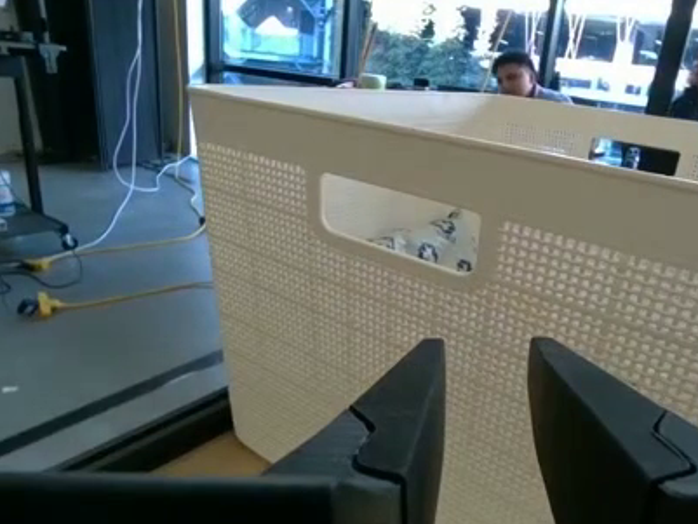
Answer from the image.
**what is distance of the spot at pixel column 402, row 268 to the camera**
Approximately 22.4 cm

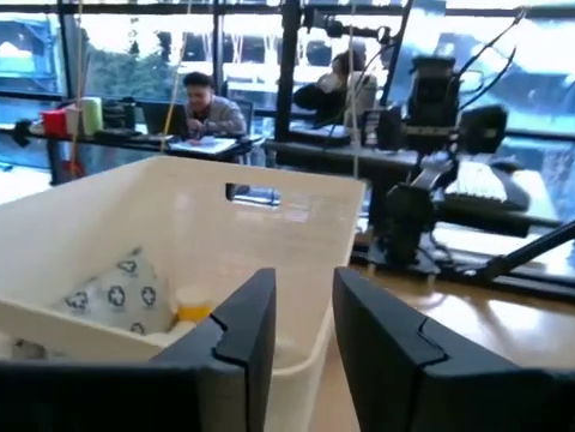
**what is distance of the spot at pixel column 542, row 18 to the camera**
Approximately 288.4 cm

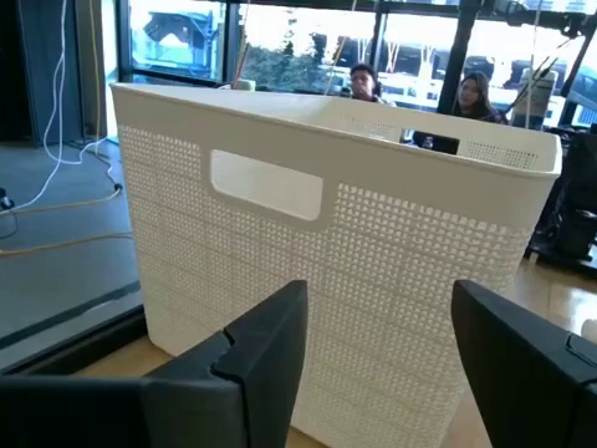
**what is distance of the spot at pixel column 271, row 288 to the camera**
Approximately 22.2 cm

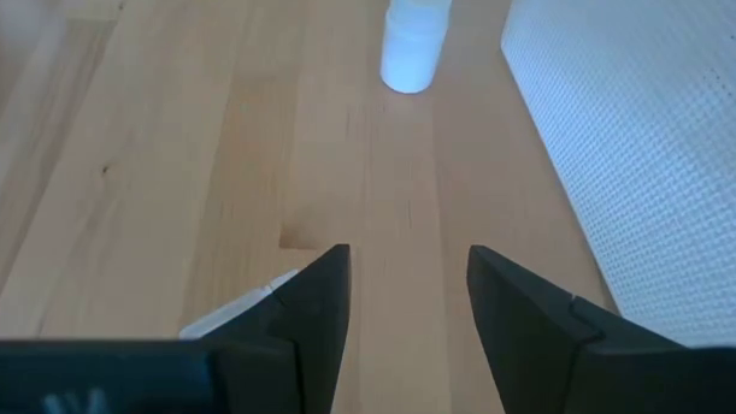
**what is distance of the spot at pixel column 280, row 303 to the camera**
Approximately 7.2 cm

